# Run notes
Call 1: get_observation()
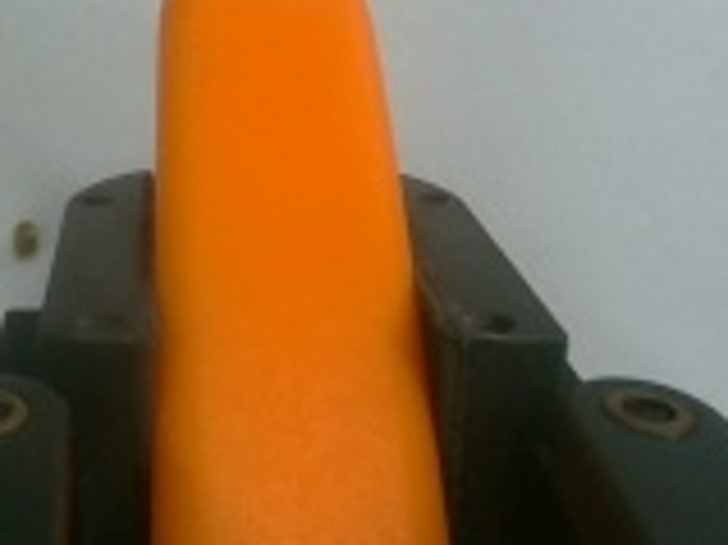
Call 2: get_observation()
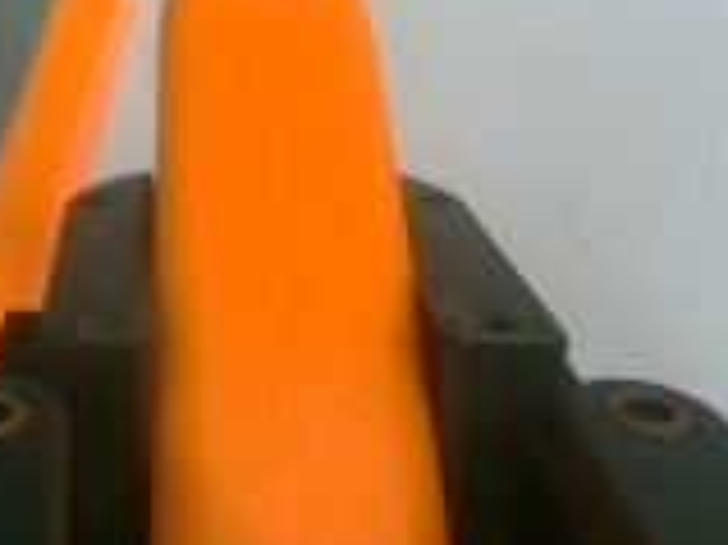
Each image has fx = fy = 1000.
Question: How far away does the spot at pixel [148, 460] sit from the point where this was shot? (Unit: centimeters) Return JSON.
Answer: {"result_cm": 7.9}

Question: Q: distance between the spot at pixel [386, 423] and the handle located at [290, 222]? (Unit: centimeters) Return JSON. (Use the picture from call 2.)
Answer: {"result_cm": 2.0}

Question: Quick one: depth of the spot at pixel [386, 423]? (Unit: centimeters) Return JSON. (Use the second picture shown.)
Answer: {"result_cm": 8.1}

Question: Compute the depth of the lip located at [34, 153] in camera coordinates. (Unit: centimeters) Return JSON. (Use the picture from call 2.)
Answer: {"result_cm": 19.2}

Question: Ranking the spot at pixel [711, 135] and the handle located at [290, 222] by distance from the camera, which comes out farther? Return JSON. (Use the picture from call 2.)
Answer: {"result": "spot at pixel [711, 135]"}

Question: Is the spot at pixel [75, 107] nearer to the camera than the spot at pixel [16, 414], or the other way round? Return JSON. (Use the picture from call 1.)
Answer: {"result": "spot at pixel [16, 414]"}

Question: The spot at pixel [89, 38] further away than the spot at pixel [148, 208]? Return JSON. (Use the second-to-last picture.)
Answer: {"result": true}

